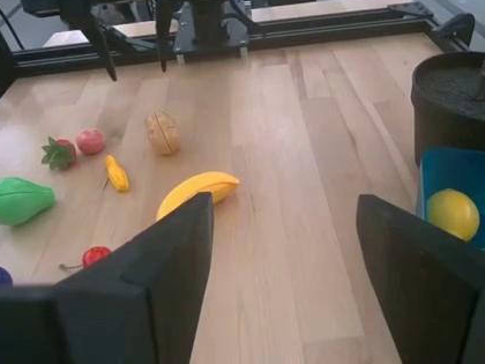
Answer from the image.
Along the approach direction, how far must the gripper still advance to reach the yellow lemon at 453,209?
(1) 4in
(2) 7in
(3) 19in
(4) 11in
2
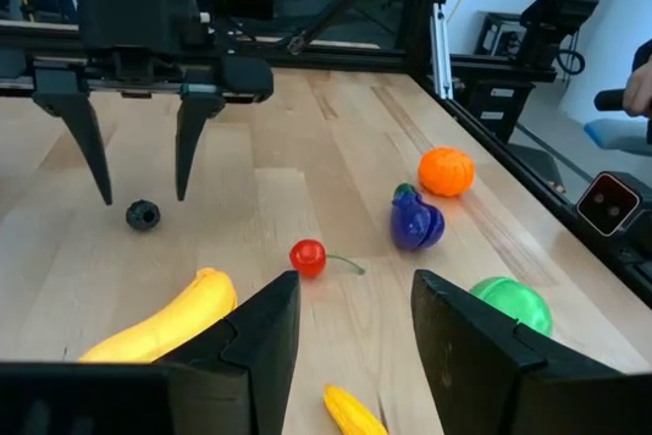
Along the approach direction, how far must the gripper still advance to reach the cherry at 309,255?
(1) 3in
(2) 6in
2
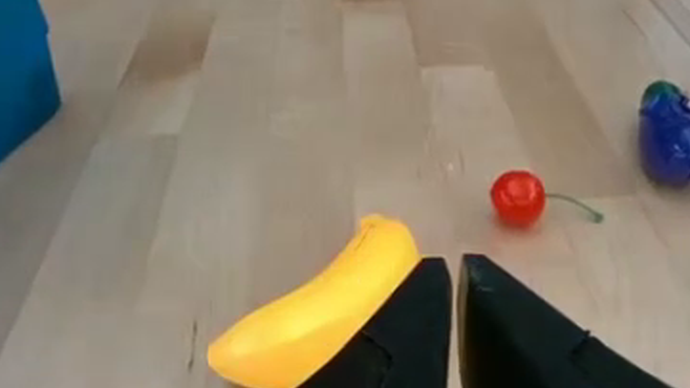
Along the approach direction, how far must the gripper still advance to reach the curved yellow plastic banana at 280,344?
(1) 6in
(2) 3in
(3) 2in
2
